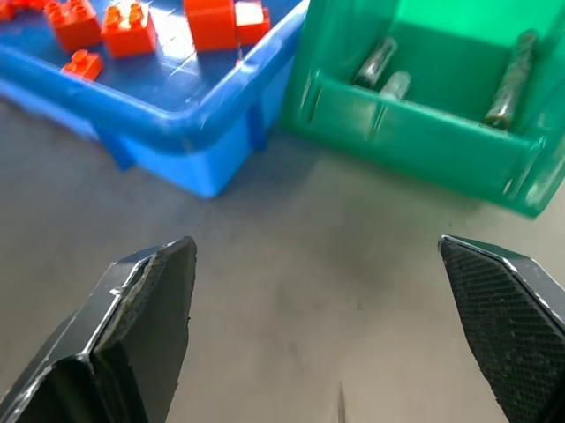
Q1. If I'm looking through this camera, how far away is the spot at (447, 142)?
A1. 16.1cm.

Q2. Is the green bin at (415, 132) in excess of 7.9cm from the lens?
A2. Yes.

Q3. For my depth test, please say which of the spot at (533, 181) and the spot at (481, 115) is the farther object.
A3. The spot at (481, 115).

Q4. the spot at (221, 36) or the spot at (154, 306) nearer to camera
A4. The spot at (154, 306).

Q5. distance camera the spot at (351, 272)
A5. 16.7cm.

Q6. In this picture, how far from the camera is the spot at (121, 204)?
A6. 19.2cm.

